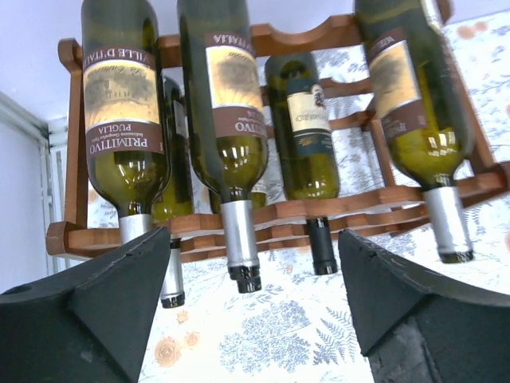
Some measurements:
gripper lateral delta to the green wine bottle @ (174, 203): left 4.0 in
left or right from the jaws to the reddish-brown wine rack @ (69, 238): left
